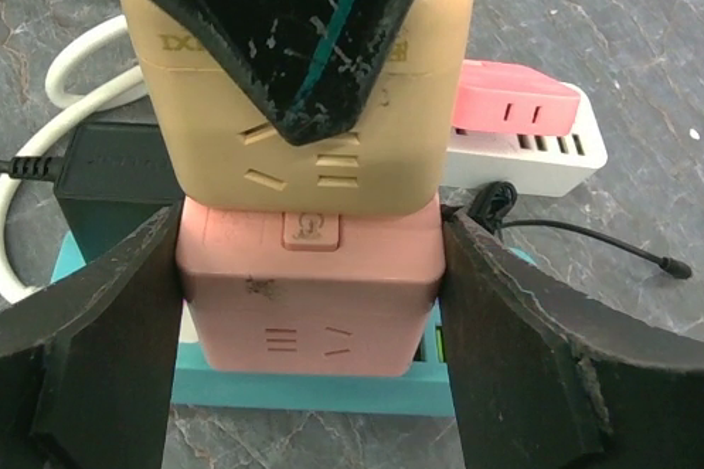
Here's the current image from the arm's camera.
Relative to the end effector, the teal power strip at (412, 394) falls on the right.
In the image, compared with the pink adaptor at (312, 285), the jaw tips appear higher.
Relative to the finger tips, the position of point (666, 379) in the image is lower.
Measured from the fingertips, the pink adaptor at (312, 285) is 2.3 cm away.
